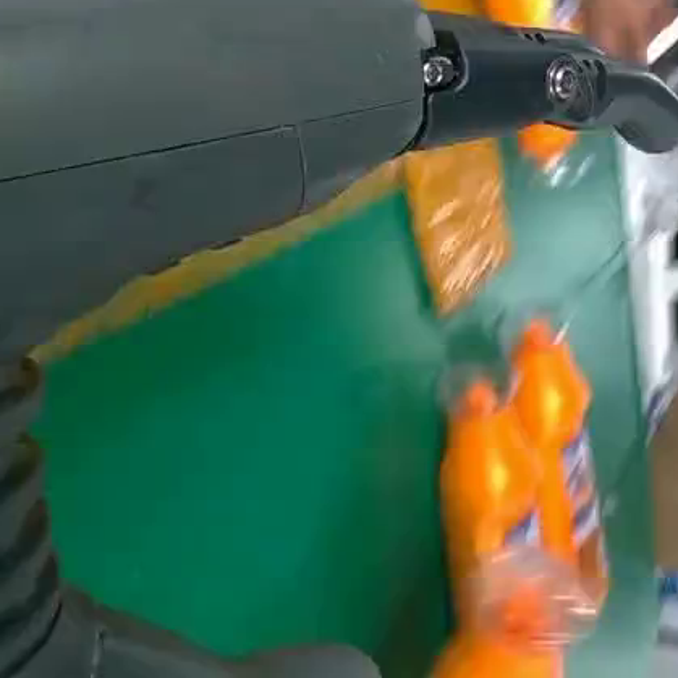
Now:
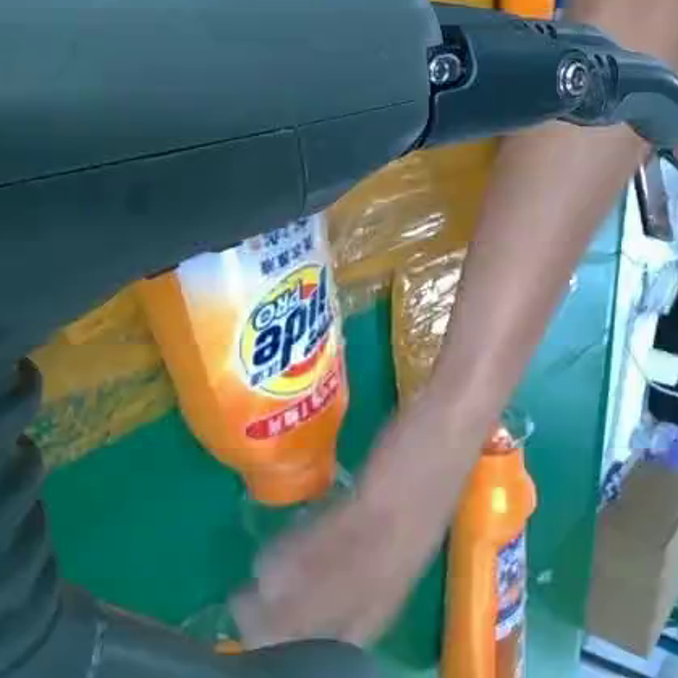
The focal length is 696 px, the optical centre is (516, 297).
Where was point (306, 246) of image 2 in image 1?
hidden
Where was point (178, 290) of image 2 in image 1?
hidden
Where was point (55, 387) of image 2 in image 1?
hidden
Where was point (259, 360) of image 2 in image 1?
hidden
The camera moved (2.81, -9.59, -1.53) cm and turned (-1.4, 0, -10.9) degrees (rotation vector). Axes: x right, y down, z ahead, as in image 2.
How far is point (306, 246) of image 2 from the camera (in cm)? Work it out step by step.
In image 1: hidden, so can't triangulate
Depth ≈ 30.7 cm
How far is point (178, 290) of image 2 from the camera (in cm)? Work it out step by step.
In image 1: hidden, so can't triangulate
Depth ≈ 27.4 cm
